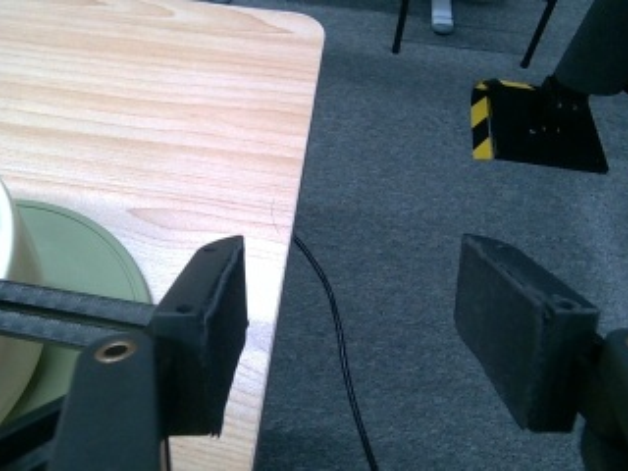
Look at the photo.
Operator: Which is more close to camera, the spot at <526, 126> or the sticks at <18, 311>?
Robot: The sticks at <18, 311>
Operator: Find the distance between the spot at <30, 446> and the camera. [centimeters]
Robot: 6.2 cm
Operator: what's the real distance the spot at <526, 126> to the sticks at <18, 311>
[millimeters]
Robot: 1334 mm
